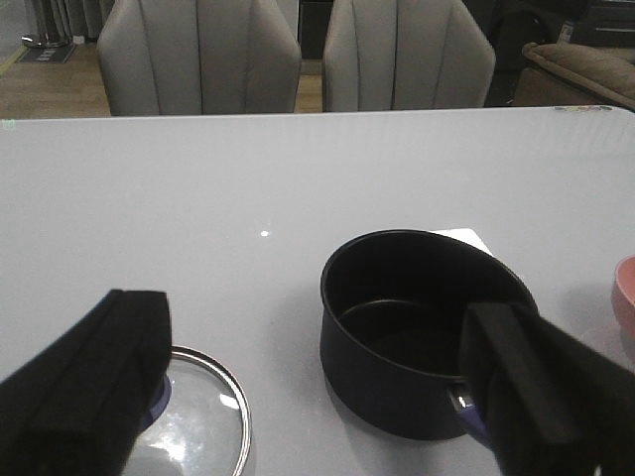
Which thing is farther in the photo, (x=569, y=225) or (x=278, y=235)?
(x=569, y=225)

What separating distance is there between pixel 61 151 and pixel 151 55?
0.604m

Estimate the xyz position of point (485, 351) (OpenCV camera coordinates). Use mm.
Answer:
(32, 26, 93)

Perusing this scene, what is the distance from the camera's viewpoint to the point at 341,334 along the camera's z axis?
35.2 cm

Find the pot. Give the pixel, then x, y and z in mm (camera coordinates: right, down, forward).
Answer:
[417, 338], at (92, 115, 455)

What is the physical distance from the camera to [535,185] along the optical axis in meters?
0.737

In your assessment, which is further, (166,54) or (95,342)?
(166,54)

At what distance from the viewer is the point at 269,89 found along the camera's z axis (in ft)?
4.204

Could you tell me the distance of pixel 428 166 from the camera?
76.7 cm

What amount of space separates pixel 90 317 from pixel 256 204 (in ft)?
1.793

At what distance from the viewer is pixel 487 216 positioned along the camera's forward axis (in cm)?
65.5

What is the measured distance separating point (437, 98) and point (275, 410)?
118.1 cm

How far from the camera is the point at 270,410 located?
15.35 inches

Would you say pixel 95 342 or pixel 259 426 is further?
pixel 259 426

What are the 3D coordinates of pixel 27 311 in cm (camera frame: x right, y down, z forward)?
(-27.1, 8.9, 45.8)

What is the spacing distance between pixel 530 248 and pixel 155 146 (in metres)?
0.551

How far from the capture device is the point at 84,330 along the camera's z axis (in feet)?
0.290

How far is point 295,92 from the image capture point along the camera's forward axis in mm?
1274

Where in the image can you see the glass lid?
[209,427]
